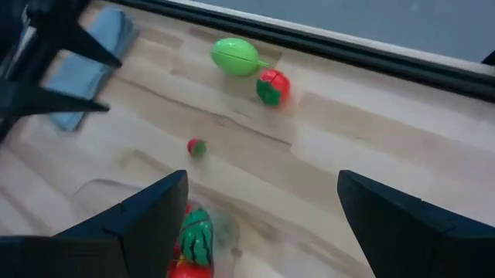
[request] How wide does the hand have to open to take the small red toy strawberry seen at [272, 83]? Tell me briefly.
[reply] The small red toy strawberry seen at [272, 83]: about 4.1 cm.
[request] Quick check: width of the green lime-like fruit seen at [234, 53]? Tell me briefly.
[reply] Probably around 6.3 cm.
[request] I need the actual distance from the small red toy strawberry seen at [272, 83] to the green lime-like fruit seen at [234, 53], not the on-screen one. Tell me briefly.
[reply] Close to 7.2 cm.
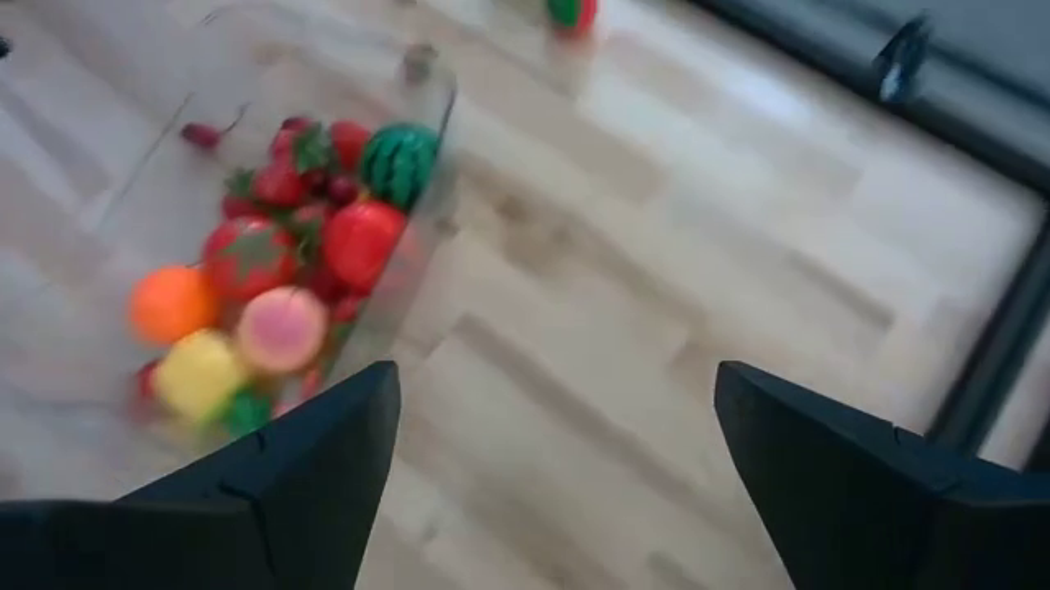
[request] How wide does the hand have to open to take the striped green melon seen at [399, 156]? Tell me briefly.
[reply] The striped green melon seen at [399, 156]: about 4.7 cm.
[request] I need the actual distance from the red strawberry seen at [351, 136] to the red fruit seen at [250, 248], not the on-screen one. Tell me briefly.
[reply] Close to 10.8 cm.
